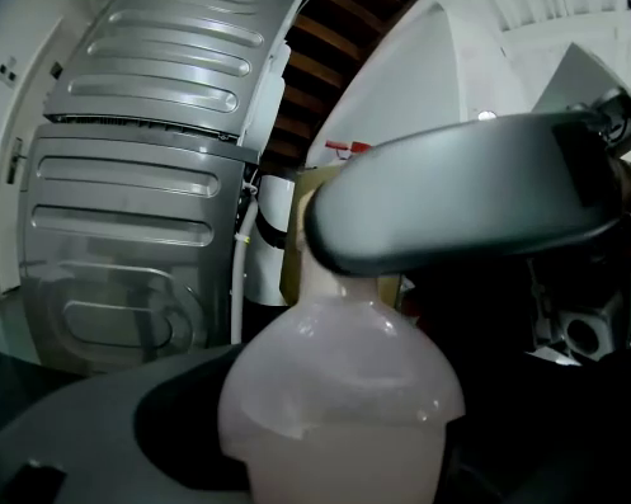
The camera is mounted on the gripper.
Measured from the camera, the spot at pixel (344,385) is 0.06m away.
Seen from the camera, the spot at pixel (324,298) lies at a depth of 0.09m.
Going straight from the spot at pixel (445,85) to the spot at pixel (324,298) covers 1.22m.
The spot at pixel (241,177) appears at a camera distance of 0.36m.
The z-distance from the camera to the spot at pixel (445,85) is 0.65m.
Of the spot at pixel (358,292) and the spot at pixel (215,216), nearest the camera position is the spot at pixel (358,292).
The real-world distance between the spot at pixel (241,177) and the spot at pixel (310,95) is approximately 1.58m.
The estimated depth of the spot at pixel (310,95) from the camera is 1.39m.
